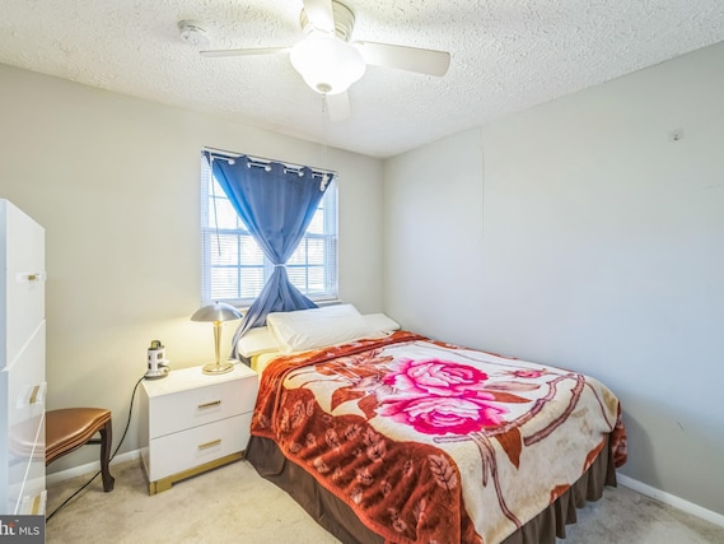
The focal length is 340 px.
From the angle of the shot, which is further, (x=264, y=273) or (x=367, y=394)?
(x=264, y=273)

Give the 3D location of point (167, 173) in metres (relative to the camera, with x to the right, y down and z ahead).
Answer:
(-1.37, -0.69, 2.42)

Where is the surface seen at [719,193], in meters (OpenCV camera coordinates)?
(1.82, -0.40, 1.73)

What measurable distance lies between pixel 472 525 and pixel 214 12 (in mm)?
2280

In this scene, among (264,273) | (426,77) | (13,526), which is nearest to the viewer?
(13,526)

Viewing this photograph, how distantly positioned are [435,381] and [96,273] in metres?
2.20

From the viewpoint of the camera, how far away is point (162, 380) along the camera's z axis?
84.9 inches

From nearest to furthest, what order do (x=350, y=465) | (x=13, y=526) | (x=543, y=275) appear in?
(x=13, y=526) < (x=350, y=465) < (x=543, y=275)

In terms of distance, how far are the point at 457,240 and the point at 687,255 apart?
146 cm

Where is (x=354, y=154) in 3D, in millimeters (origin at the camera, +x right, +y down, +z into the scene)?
(-72, -1165, 3412)

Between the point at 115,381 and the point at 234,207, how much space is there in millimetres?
1431

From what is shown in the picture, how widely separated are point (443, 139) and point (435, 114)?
1.71 feet

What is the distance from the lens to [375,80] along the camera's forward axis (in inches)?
81.9

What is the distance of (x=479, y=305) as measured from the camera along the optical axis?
280cm

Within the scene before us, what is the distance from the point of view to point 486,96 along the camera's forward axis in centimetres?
227

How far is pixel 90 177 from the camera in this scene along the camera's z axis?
7.09 ft

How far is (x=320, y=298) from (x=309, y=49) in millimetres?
2222

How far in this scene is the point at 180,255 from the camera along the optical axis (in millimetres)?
2479

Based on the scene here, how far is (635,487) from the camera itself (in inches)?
78.1

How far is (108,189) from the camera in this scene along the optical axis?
2.21m

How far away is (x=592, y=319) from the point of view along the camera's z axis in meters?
2.17

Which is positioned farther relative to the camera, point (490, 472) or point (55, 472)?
point (55, 472)

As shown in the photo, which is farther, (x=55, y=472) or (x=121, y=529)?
(x=55, y=472)
